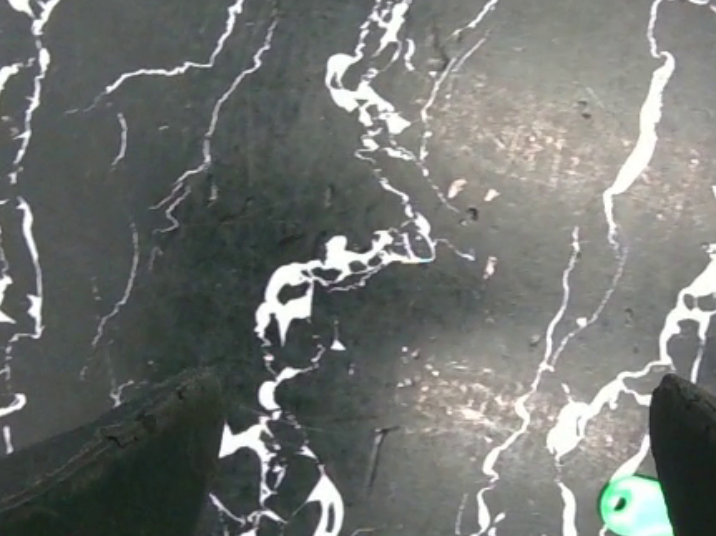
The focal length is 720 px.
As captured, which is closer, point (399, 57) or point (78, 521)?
point (78, 521)

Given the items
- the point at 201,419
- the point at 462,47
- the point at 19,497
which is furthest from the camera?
the point at 462,47

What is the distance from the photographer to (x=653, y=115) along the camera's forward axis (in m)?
0.228

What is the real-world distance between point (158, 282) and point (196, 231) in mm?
21

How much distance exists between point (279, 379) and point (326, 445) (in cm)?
2.8

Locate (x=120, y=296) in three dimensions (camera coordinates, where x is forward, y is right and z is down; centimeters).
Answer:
(24.1, -7.5, 0.9)

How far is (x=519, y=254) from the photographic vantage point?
0.235 m

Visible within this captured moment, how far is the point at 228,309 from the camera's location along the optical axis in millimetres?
240

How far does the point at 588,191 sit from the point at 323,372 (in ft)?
0.350

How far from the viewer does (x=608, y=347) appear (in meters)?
0.238

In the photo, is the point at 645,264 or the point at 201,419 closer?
the point at 201,419

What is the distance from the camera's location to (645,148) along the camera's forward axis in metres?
0.229

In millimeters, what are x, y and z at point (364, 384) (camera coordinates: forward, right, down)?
(242, 3, 39)

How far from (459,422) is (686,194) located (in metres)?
0.109

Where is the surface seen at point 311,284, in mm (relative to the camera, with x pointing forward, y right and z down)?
(238, -14, 6)

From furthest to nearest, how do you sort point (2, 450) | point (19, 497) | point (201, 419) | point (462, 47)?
point (2, 450), point (462, 47), point (201, 419), point (19, 497)

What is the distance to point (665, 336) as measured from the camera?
237 millimetres

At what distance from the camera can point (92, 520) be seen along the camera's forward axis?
0.097 m

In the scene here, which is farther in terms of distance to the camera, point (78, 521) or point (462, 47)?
point (462, 47)

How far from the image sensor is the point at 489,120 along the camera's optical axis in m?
0.230

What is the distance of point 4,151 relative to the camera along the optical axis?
236mm

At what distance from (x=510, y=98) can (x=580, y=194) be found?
0.127 ft

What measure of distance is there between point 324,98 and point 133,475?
0.489ft
